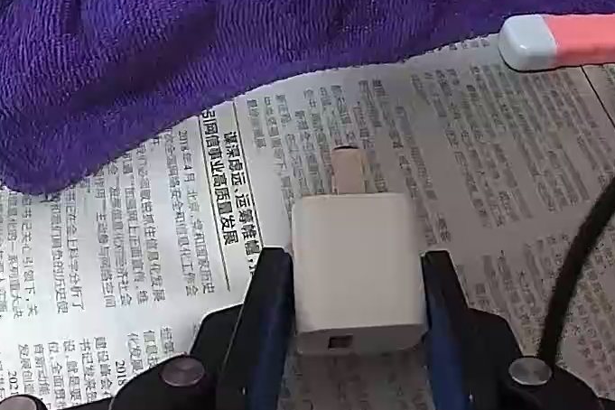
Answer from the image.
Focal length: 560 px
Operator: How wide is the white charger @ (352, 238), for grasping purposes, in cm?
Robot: 2.6
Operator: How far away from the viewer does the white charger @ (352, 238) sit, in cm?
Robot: 10.8
